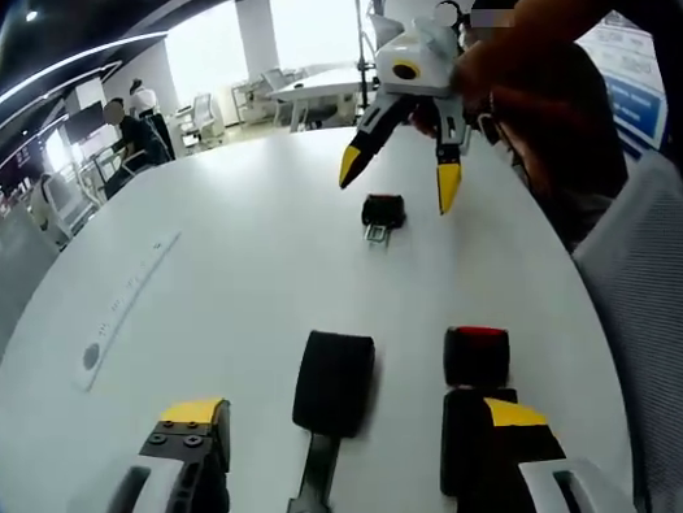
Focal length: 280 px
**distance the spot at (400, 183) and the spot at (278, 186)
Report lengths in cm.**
20.5 centimeters or so.

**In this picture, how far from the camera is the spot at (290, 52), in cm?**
Approximately 331.2 centimeters.

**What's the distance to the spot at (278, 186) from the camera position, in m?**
The depth is 0.456 meters.

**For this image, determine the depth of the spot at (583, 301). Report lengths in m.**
Depth: 0.205 meters.

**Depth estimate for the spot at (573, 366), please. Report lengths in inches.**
Its depth is about 6.4 inches.

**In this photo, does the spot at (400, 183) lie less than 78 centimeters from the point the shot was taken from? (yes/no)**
Yes

